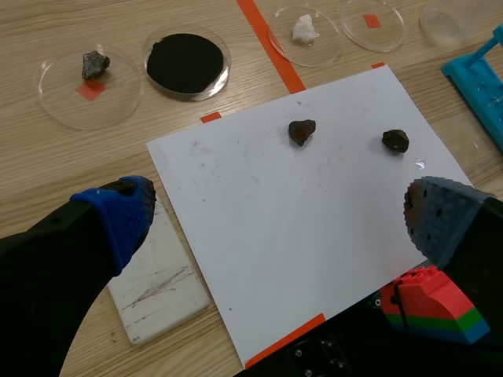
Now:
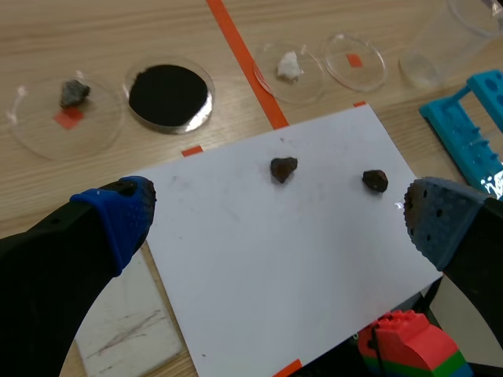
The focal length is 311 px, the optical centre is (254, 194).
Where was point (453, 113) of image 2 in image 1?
[478, 70]
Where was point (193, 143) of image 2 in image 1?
[212, 109]
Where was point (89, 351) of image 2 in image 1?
[123, 303]
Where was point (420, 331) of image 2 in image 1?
[442, 285]
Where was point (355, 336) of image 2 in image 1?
[377, 292]
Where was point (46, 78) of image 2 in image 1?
[68, 52]
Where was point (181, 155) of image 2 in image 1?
[201, 121]
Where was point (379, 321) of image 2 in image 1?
[401, 278]
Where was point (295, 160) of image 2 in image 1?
[314, 122]
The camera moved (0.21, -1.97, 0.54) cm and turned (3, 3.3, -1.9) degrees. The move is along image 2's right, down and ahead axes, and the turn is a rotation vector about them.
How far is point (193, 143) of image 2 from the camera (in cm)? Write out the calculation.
Match in image 1: (212, 109)
Lens distortion: small
Without the rotation = (212, 109) rotated by (-3, -3.3, 1.9) degrees = (197, 124)
Parallax in y = 124 − 143 = -19 px
Pixels from centre = 124 − 194 = -70 px
Depth = (focal length × move down − pixels from centre × move ahead) ÷ parallax = (311 × (-1.97) − (-70) × 0.54) ÷ (-19) = (-612.67 − (-37.8)) ÷ (-19) = -574.87 ÷ (-19) = 30.3 cm
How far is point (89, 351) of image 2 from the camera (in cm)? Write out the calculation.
Match in image 1: (123, 303)
Lens distortion: small
Without the rotation = (123, 303) rotated by (-3, -3.3, 1.9) degrees = (94, 320)
Parallax in y = 320 − 351 = -31 px
Pixels from centre = 320 − 194 = 126 px
Depth = (focal length × move down − pixels from centre × move ahead) ÷ parallax = (311 × (-1.97) − 126 × 0.54) ÷ (-31) = (-612.67 − 68.04) ÷ (-31) = -680.71 ÷ (-31) = 22.0 cm
